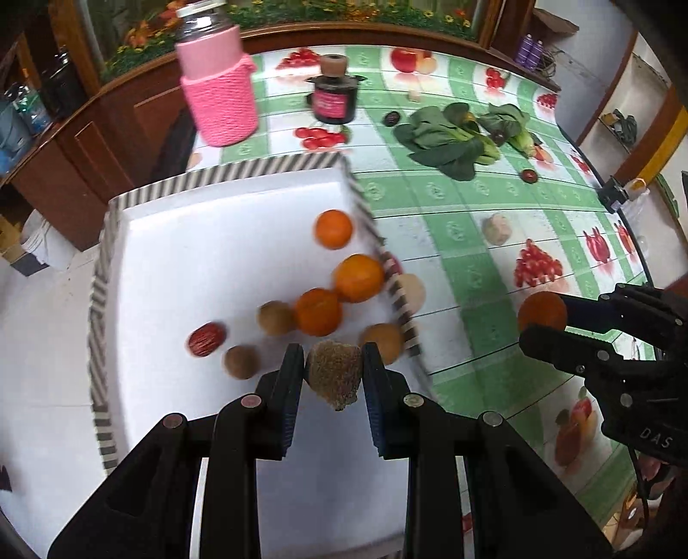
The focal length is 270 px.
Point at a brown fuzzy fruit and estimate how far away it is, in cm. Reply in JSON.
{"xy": [334, 373], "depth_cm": 10.4}
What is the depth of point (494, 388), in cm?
17.4
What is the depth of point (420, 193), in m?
0.249
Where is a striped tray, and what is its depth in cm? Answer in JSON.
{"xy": [232, 174], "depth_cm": 20.6}
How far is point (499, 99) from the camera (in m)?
0.366
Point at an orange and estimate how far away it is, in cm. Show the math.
Position in the image: (359, 277)
Opposite edges: (337, 291), (380, 264)
Size in pixels = √((380 - 337)² + (291 - 264)²) = 51 px
Real size ≈ 3.5 cm
Depth = focal length · real size / size in pixels = 270 · 3.5 / 51 = 18.5 cm
